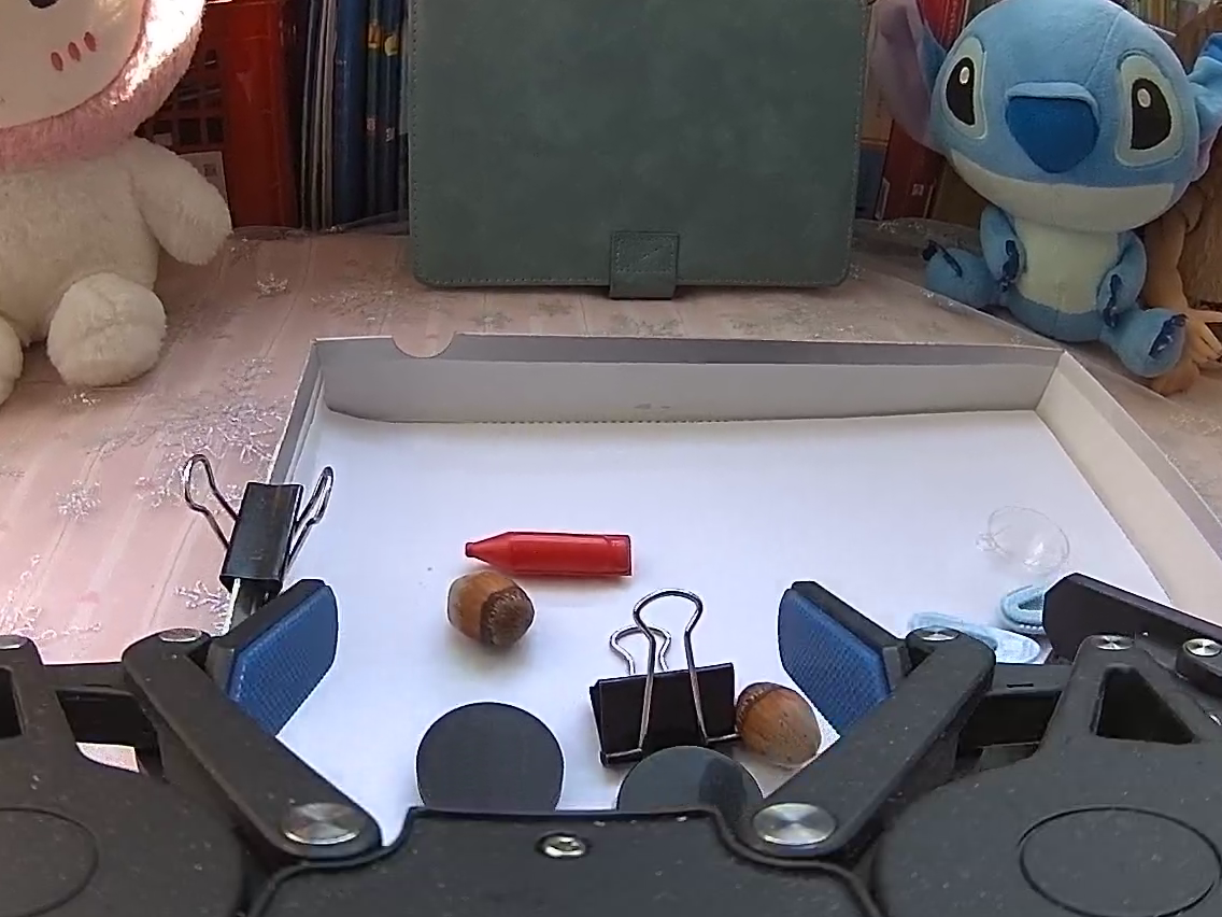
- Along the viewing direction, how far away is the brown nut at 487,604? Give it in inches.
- 7.5 inches
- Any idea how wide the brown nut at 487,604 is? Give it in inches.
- 0.9 inches
